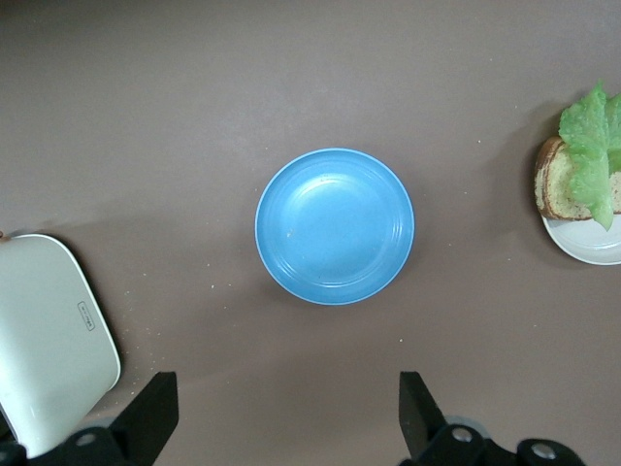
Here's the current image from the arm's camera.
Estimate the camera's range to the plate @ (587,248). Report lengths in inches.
The plate @ (587,248) has a depth from the camera of 19.5 inches.
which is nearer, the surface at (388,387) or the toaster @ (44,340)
Out of the surface at (388,387) and the toaster @ (44,340), closest to the camera is the toaster @ (44,340).
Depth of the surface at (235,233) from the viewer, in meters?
The depth of the surface at (235,233) is 0.490 meters.
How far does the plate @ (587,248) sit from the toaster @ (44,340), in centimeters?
The distance from the toaster @ (44,340) to the plate @ (587,248) is 65.9 centimeters.
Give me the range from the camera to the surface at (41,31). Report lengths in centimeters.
From where the picture was taken, the surface at (41,31) is about 43.8 centimeters away.
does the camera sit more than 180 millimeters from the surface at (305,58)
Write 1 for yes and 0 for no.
1
